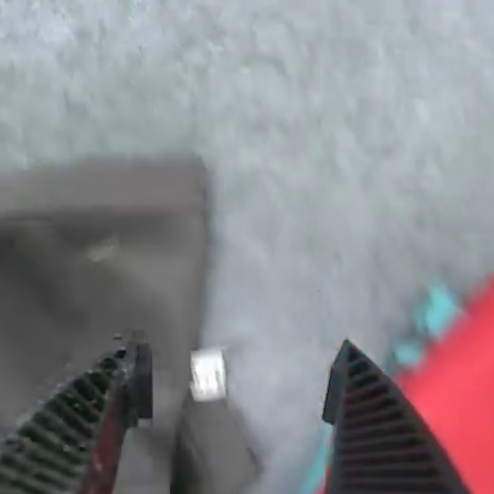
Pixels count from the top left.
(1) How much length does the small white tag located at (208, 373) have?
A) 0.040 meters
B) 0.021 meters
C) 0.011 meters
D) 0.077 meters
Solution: B
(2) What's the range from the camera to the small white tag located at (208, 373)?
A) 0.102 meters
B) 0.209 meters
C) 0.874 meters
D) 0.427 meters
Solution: B
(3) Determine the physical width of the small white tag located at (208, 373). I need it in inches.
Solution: 0.5 inches.
